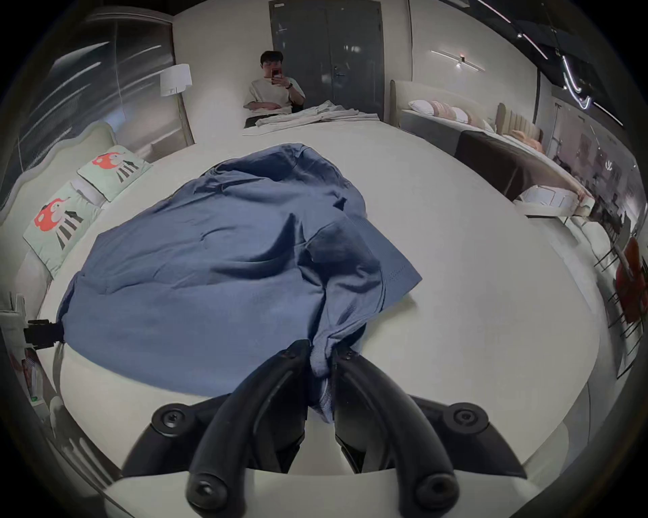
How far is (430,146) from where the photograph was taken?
1.519 ft

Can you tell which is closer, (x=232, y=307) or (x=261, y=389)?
(x=261, y=389)

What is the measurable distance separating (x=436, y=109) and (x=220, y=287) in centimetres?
282.1

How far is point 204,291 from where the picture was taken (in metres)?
0.15

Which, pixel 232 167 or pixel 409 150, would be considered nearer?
pixel 232 167

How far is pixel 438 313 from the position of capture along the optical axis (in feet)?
0.46

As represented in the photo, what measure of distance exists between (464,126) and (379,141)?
5.368ft

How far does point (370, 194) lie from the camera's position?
0.25 m

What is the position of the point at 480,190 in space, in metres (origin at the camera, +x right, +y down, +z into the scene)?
(0.308, -0.138, 0.279)

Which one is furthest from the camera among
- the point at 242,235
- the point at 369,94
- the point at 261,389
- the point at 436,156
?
the point at 369,94

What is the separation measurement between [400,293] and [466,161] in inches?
65.29

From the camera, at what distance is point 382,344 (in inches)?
5.00

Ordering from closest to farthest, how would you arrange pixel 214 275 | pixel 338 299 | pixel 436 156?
pixel 338 299 → pixel 214 275 → pixel 436 156

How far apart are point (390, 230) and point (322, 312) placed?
4.78 inches

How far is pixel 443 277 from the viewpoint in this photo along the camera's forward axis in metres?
0.16

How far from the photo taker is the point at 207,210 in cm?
23.5

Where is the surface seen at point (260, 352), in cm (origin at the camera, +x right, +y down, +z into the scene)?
(-4.4, 6.5, 12.0)

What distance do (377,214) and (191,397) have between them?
0.26 m

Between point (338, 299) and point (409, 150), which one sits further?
point (409, 150)

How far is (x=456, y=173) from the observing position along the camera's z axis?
1.055 ft

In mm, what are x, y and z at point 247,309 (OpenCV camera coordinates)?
(-61, 39, 141)

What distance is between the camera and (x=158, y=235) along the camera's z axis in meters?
0.21

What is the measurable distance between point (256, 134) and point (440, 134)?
1661 mm
